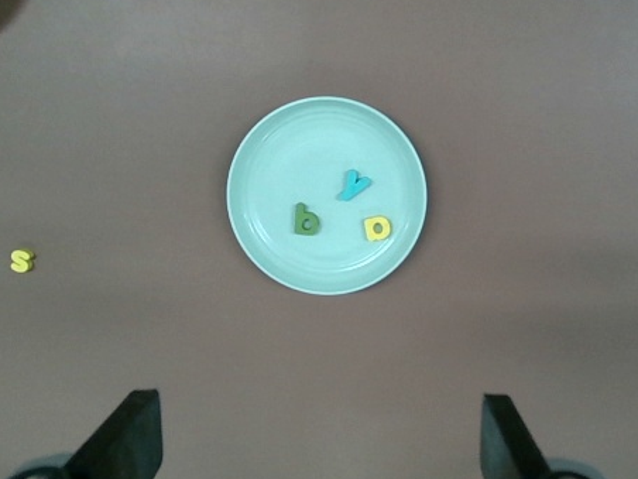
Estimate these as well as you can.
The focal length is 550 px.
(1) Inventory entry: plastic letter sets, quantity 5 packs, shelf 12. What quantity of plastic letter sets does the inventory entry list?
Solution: 5 packs
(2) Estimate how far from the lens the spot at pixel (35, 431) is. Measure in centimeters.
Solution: 67.0 cm
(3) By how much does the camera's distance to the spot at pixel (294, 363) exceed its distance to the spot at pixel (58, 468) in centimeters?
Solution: 49.5 cm
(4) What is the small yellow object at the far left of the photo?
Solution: It is a yellow letter s.
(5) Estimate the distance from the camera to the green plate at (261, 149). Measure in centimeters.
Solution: 54.9 cm
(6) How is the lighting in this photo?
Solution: The lighting is soft and a little dim, but the objects are easy to see.
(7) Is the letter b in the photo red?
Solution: No, the letter b is green.
